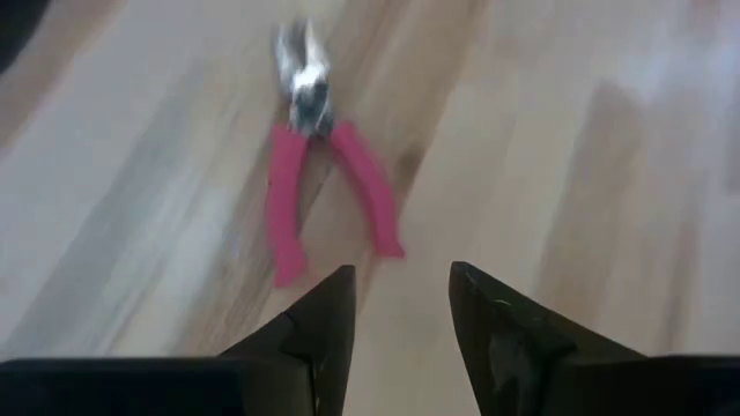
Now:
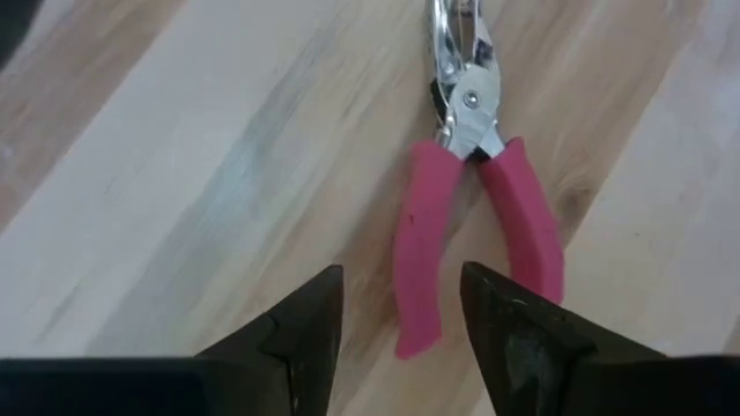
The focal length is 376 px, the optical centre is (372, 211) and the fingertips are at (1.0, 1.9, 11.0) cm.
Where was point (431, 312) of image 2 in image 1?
[300, 249]
